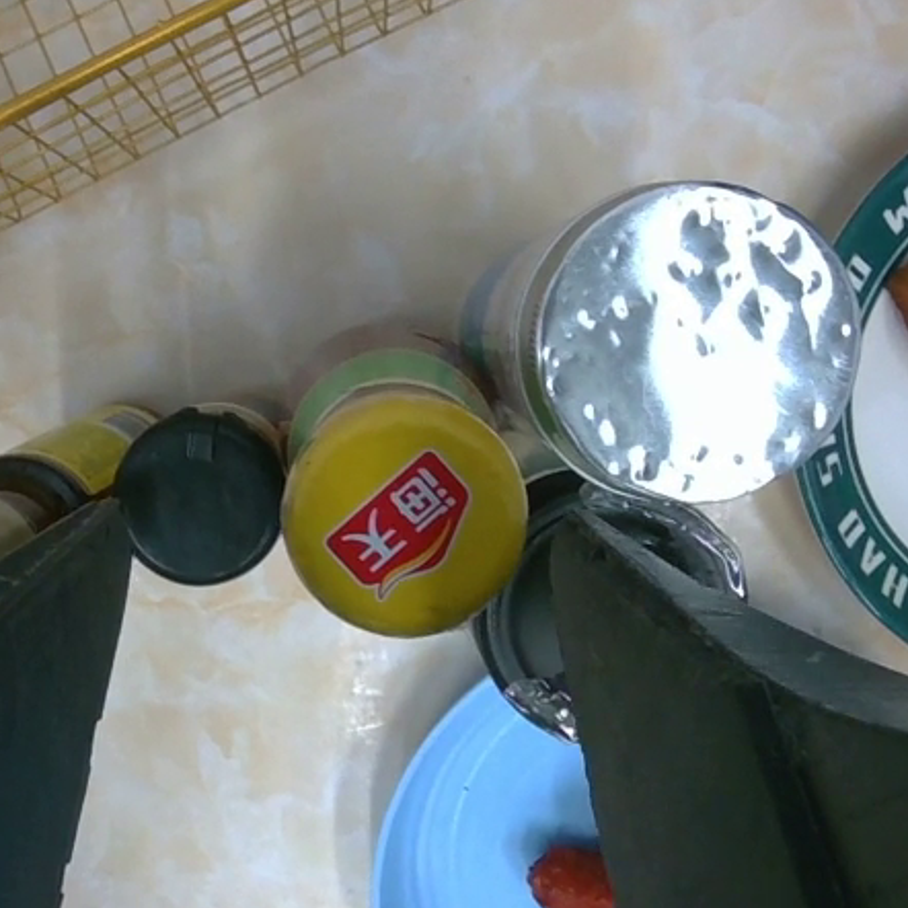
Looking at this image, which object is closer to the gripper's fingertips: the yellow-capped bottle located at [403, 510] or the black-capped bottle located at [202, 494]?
yellow-capped bottle
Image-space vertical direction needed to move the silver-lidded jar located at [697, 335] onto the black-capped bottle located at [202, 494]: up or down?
down
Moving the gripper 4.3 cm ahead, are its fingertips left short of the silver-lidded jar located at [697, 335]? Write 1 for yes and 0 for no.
0
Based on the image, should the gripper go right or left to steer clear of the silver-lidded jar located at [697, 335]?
left
